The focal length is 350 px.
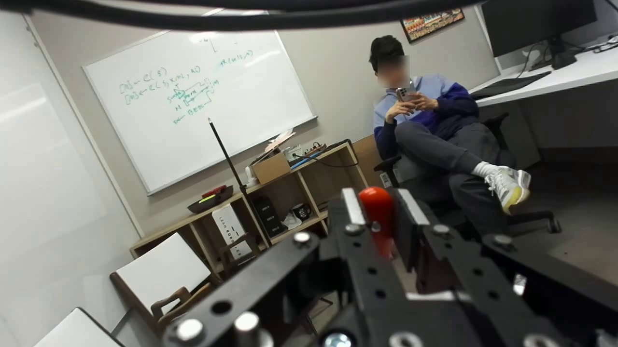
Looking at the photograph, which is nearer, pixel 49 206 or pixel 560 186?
pixel 49 206

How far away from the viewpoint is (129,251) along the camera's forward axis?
6.270ft

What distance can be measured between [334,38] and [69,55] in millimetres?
1594

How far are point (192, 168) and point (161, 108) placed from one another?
1.337 feet

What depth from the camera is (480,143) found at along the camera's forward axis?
158.3 cm

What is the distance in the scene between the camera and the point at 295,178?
2.230 meters

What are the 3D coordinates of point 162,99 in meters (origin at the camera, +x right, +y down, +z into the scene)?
(-0.883, -0.449, 2.145)

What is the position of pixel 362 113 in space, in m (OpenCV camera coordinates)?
(0.361, -0.400, 2.355)

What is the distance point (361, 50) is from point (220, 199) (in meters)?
1.326

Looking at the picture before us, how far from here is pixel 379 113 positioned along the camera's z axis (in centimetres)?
204.3

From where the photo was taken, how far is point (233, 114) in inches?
87.27

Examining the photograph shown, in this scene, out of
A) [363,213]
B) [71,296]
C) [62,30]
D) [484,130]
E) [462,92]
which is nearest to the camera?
[363,213]

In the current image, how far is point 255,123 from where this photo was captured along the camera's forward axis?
224.1 cm

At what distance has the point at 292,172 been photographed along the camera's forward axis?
1.980 meters

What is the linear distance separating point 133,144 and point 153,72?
0.454m

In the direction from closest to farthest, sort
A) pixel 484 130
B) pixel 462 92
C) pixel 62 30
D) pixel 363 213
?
pixel 363 213
pixel 484 130
pixel 462 92
pixel 62 30

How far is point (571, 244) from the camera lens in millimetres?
1659

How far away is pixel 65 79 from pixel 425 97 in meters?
2.035

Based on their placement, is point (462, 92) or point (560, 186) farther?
point (560, 186)

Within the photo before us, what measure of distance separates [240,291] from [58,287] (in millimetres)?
1574

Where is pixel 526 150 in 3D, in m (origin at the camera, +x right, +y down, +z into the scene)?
(1.628, -0.171, 2.652)

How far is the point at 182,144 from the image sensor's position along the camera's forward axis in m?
2.179

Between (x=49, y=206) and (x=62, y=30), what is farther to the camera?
(x=62, y=30)
